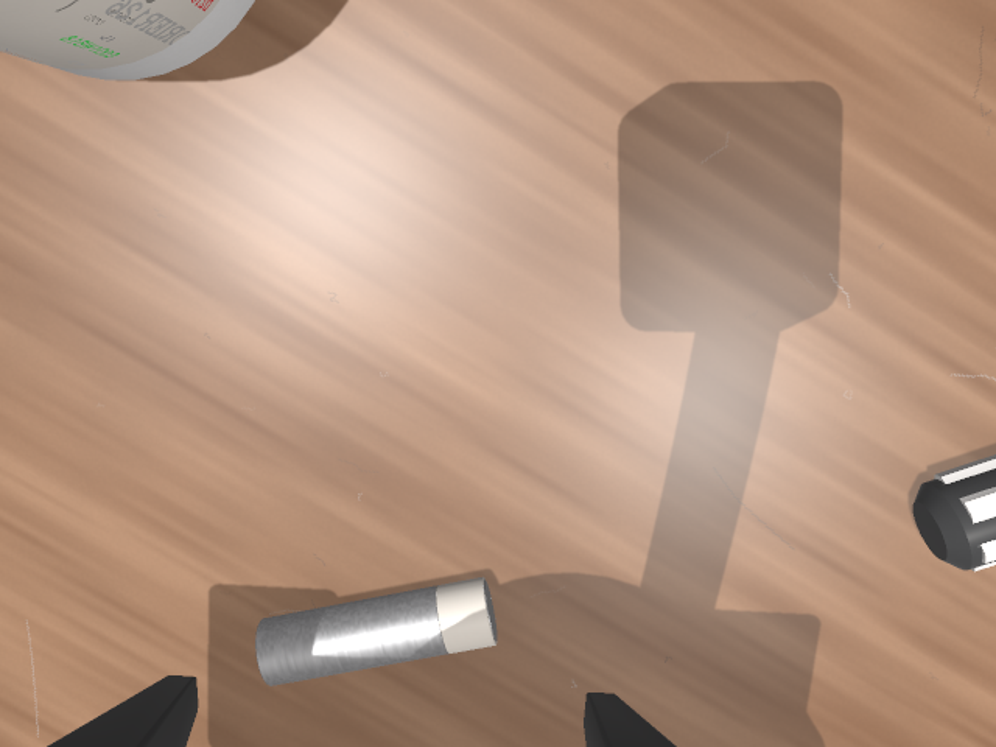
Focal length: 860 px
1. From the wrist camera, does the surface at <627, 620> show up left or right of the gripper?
The surface at <627, 620> lies to the gripper's right.
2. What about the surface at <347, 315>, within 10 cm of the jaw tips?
yes
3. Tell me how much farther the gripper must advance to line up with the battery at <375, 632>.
The battery at <375, 632> lies ahead of the gripper tips, along the gripper axis, by 0.8 in.
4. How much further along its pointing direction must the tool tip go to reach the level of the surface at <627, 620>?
For the fingertips to be even with the surface at <627, 620>, the arm must advance 1.3 in.
